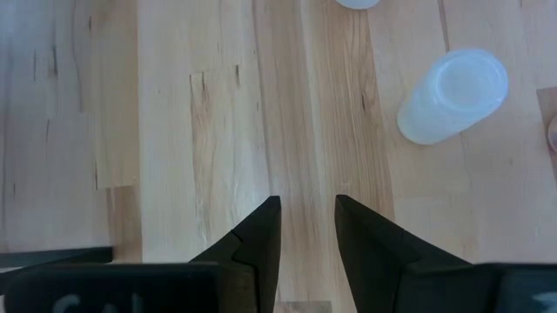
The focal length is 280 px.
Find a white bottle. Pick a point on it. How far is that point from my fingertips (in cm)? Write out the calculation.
Where the fingertips would meet: at (307, 208), depth ≈ 11.0 cm
White bottle: at (459, 94), depth ≈ 11.5 cm
Ahead = object depth − fingertip depth = 11.5 − 11.0 = 0.5 cm
Right of the fingertips ≈ 6.3 cm
Down from the fingertips ≈ -4.6 cm
Total distance = √(ahead² + right² + down²) = √(0.5² + 6.3² + (-4.6)²) = 7.8 cm
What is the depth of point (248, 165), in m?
0.192
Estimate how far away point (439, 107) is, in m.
0.118
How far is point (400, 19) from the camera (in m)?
0.182
